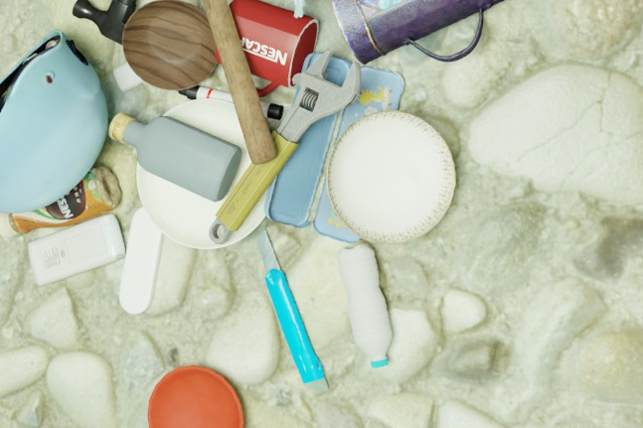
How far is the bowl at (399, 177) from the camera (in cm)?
102.2
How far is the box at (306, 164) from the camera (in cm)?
107.1
